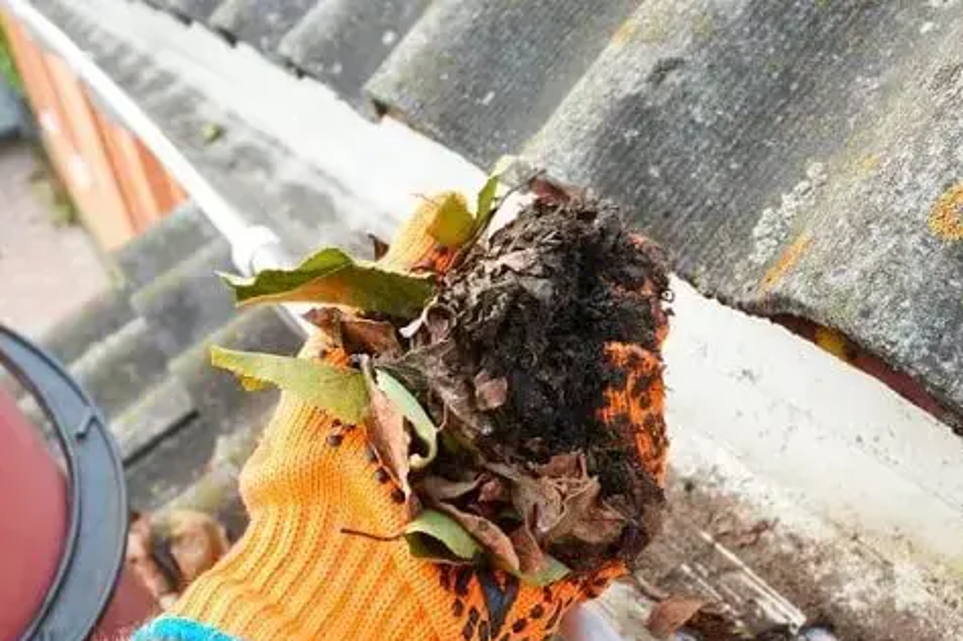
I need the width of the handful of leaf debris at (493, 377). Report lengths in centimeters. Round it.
About 12 cm.
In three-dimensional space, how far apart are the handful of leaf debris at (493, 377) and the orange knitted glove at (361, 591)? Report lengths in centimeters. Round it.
Looks like 8 cm.
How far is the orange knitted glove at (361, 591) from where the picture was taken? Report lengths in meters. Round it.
About 0.56 m.
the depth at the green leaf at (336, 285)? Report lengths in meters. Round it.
0.57 m or so.
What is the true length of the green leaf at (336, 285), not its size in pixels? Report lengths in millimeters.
Approximately 67 mm.
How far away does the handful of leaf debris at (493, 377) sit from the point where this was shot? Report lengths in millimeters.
It's roughly 536 mm from the lens.
